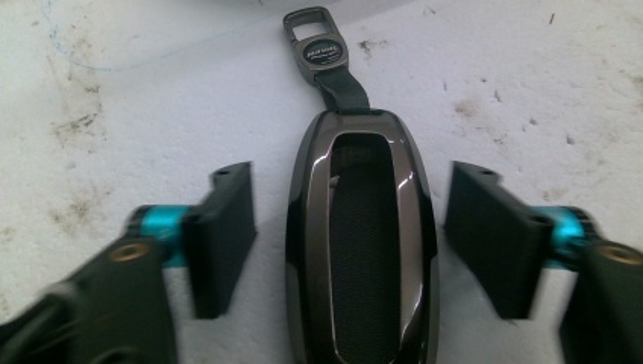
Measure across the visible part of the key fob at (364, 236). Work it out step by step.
Real span: about 3.7 cm
Opposite edges: (287, 236), (434, 236)
Span in the image = 434 - 287 = 147 px
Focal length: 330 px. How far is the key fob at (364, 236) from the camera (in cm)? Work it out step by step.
Distance = focal length * real span / span in the image = 330 * 3.7 / 147 = 8.3 cm
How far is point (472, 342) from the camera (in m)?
0.09
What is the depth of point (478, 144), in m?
0.12
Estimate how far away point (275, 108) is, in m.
0.13
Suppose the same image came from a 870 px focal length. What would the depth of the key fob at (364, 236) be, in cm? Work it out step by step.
Distance = focal length * real span / span in the image = 870 * 3.7 / 147 = 21.9 cm
